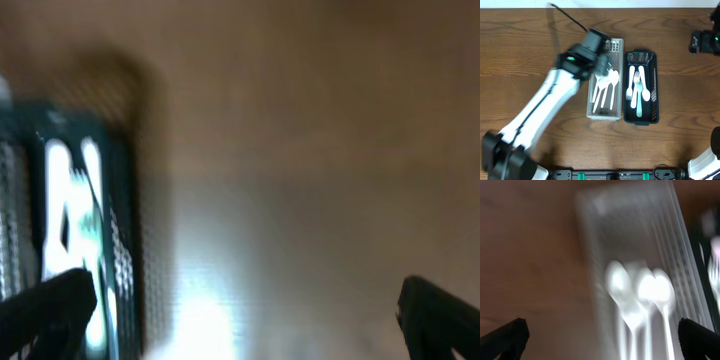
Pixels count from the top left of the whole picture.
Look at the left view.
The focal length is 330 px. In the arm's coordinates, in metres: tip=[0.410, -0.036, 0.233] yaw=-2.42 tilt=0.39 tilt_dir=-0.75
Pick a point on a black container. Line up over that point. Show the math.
Black container: at (128, 200)
Going straight down, the gripper lands at: (254, 202)
Gap right in the picture ≈ -0.127 m
Gap up in the picture ≈ 0.003 m
Picture right, in the arm's axes = (cos(yaw), sin(yaw)) = (cos(-2.42), sin(-2.42)) = (-0.751, -0.661)
Picture up, in the arm's axes = (-sin(yaw), cos(yaw)) = (0.661, -0.751)
Move = gap right × picture right + gap up × picture up = -0.127 × (-0.751, -0.661) + 0.003 × (0.661, -0.751) = (0.097, 0.082) m
Goal = tip + move = (0.410, -0.036) + (0.097, 0.082) = (0.507, 0.046) m
Length of the move = √(0.097² + 0.082²) = 0.127 m
Lined up before moving (within 0.02 m)? 0.127 ≥ 0.02, so no
